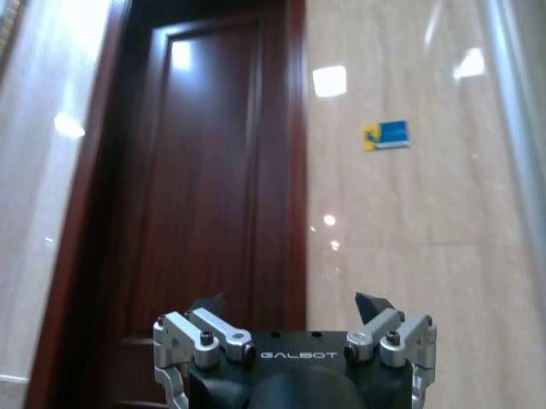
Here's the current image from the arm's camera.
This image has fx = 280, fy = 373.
Input: Next, the distance between the surface at <422, 106> and the surface at <101, 147>.
Output: approx 106.5 cm
Input: Next, the distance between the surface at <263, 202> and the surface at <201, 273>.
Output: approx 26.1 cm
Input: Next, the distance between the surface at <153, 154> and the surface at <282, 24>.
Output: approx 62.5 cm
Input: How far off is the surface at <282, 24> from whoever took this picture?
Output: Maybe 107.1 cm.
